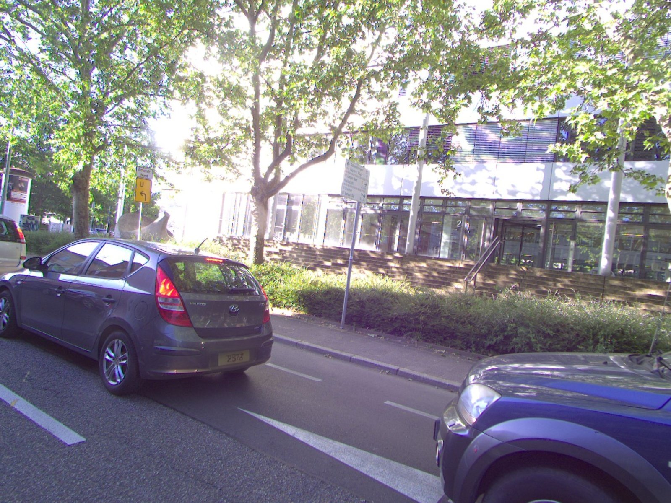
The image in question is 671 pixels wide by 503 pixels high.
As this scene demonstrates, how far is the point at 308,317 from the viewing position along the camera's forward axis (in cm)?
992

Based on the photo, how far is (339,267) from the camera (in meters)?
17.8

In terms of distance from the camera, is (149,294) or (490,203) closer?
(149,294)

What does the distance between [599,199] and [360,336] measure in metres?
14.9

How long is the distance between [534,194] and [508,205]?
5.33 m

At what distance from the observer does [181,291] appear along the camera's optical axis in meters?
4.05

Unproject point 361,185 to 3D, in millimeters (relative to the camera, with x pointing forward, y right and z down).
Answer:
(9187, 583, -1399)

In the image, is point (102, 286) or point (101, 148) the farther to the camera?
point (101, 148)

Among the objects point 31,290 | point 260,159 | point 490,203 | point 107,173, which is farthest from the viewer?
point 490,203

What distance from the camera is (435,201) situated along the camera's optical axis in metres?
27.0

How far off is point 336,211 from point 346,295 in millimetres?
17135

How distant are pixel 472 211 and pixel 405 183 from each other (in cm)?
582

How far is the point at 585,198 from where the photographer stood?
59.6 feet

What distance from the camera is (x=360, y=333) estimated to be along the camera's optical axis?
9.01 m

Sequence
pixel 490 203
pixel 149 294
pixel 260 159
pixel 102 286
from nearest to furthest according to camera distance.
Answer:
pixel 149 294 → pixel 102 286 → pixel 260 159 → pixel 490 203

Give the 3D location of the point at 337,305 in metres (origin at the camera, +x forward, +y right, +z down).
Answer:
(9.71, 0.05, 1.23)

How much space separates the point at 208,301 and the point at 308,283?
642cm

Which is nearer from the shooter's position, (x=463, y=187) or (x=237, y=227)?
(x=463, y=187)

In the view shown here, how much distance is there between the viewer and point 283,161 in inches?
471

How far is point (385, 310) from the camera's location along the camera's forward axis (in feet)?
30.5

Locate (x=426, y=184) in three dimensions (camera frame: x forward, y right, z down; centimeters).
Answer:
(2227, 490, -349)

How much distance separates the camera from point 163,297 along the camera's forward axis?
157 inches

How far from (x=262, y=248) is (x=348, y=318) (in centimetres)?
378
